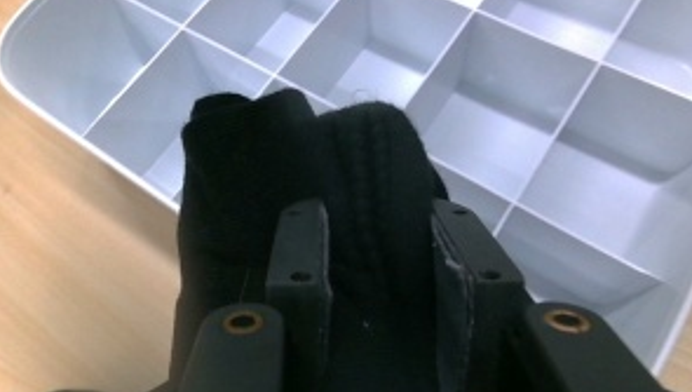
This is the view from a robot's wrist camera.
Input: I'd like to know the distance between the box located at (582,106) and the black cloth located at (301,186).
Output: 0.195 meters
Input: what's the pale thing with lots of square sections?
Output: it's a plastic tray divided into compartments.
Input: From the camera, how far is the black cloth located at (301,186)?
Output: 0.103 meters
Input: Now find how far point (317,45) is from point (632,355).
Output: 0.229 meters
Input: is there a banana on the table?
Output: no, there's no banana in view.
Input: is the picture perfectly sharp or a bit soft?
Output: it's a bit soft and grainy rather than perfectly sharp.
